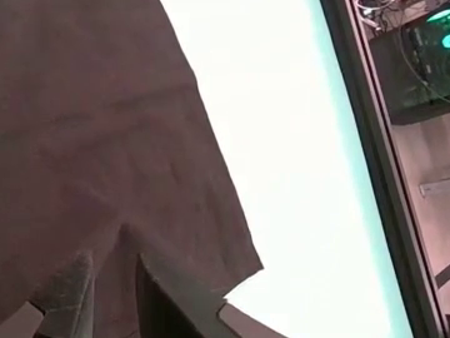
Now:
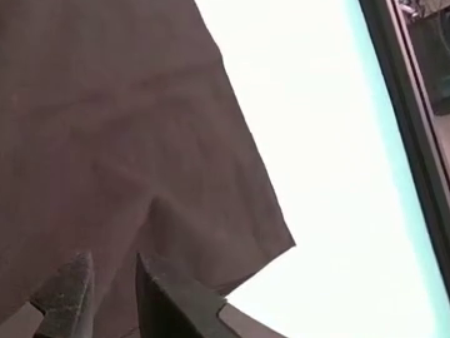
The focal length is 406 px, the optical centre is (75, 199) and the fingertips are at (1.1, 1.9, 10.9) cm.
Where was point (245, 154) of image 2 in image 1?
[217, 178]
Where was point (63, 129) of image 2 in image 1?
[34, 149]
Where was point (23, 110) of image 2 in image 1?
out of view
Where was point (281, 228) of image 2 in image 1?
[249, 252]
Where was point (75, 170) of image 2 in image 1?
[45, 193]
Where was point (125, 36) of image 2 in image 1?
[100, 58]
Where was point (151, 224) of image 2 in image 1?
[121, 250]
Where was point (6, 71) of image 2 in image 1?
out of view
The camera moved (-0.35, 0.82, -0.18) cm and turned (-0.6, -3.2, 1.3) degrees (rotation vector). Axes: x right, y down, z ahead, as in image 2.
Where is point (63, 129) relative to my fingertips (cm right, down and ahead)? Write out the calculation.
Same point in image 1: (34, 149)
Lens distortion: small
Without the rotation = (34, 149) rotated by (0.6, 3.2, -1.3) degrees = (56, 146)
Disparity in y = 146 − 129 = 17 px
Pixels from centre = 146 − 199 = -53 px
Depth = (focal length × move down − pixels from centre × move ahead) ÷ disparity = (406 × 0.82 − (-53) × (-0.18)) ÷ 17 = (332.92 − 9.54) ÷ 17 = 323.38 ÷ 17 = 19.0 cm
Right of the camera = (x − centre x) × depth ÷ focal length = (63 − 75) × 19.0 ÷ 406 = -0.6 cm
Down from the camera = (y − centre y) × depth ÷ focal length = (129 − 199) × 19.0 ÷ 406 = -3.3 cm
From the fingertips = (right, down, depth) − fingertips = (-0.6, -3.3, 19.0) − (1.1, 1.9, 10.9) = (-1.7, -5.2, 8.1) cm
Would the fingertips close on that exact spot? no
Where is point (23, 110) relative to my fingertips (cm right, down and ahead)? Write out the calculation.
Same point in image 1: out of view, so can't triangulate
Estimated depth ≈ 18.2 cm
Right of the camera = (x − centre x) × depth ÷ focal length = (23 − 75) × 18.2 ÷ 406 = -2.3 cm
Down from the camera = (y − centre y) × depth ÷ focal length = (110 − 199) × 18.2 ÷ 406 = -4.0 cm
From the fingertips = (right, down, depth) − fingertips = (-2.3, -4.0, 18.2) − (1.1, 1.9, 10.9) = (-3.4, -5.9, 7.3) cm
Would the fingertips close on that exact spot? no
